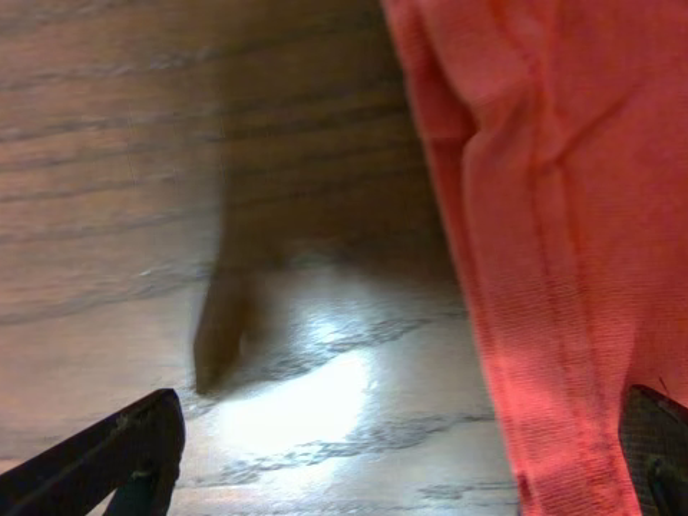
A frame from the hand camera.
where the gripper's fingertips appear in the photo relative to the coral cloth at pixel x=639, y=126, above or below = Below
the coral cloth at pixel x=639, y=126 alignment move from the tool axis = Right: 4.2 cm, then up: 5.8 cm
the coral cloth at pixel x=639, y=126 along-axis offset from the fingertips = 1.1 cm
